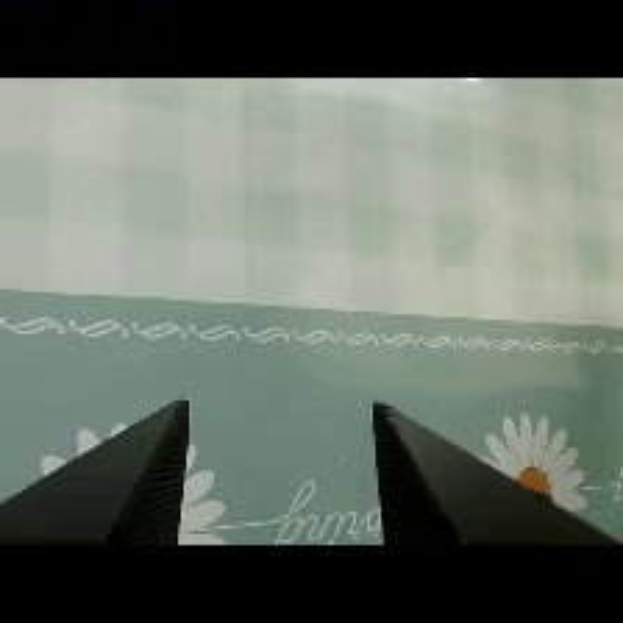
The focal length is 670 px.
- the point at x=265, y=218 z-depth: 17 inches
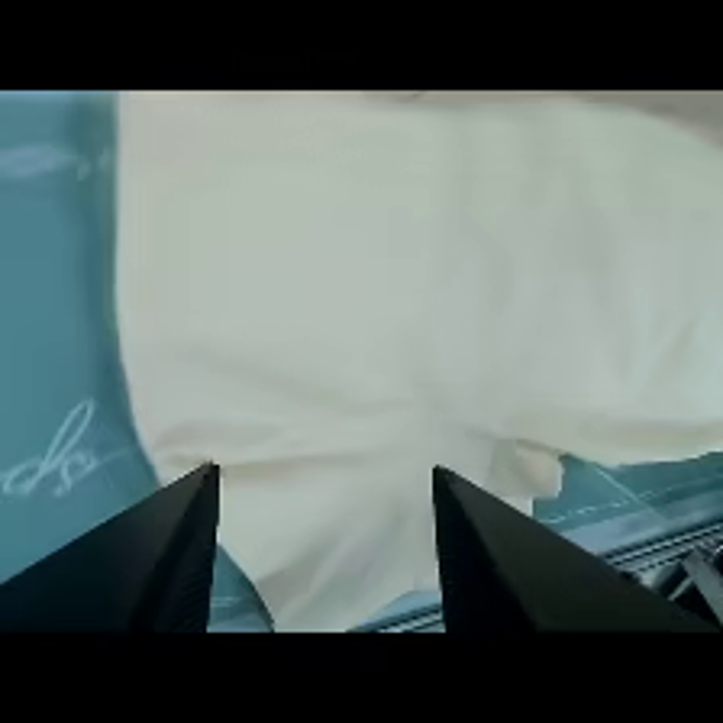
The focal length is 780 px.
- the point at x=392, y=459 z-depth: 15 inches
